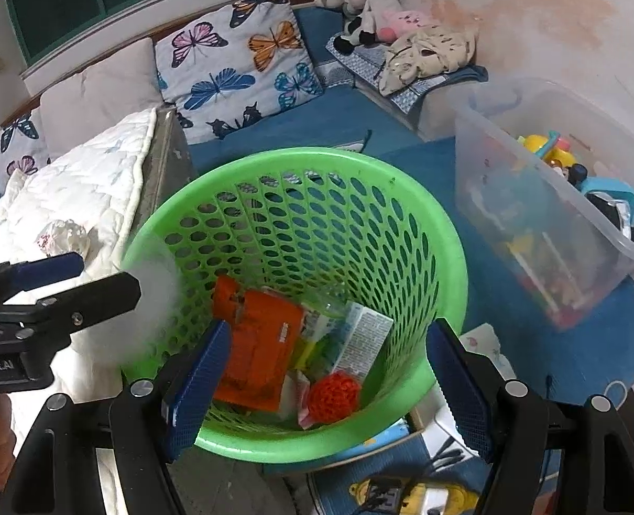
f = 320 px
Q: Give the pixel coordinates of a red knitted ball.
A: (x=333, y=392)
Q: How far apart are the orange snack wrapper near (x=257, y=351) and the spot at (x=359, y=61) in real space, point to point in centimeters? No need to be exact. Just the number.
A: 107
